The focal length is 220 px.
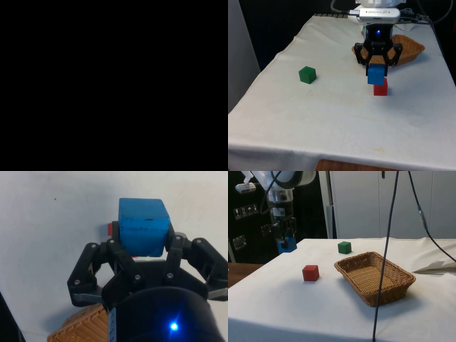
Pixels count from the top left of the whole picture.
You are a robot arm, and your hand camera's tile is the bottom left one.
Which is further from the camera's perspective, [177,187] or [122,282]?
[177,187]

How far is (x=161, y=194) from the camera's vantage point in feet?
1.21

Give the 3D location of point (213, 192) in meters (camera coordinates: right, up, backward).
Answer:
(0.165, 0.114, -0.368)

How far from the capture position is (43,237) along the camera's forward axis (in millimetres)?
421

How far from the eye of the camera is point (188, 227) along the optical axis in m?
0.41

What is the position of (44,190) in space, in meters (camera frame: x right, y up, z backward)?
(-0.117, 0.116, -0.364)

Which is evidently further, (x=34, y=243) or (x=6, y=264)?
(x=6, y=264)

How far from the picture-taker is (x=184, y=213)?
15.41 inches

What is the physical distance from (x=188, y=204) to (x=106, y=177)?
0.15 meters

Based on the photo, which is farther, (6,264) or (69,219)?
(6,264)

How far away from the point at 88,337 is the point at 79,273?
487 millimetres

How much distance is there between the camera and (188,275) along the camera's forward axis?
0.471ft

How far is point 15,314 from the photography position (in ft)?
1.86

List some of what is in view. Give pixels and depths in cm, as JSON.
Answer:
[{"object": "blue cube", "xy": [143, 227], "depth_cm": 18.9}]

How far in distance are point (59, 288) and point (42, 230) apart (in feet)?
0.51

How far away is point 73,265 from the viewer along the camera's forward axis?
464mm

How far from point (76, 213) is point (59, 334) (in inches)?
11.49

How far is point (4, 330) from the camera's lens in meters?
0.61
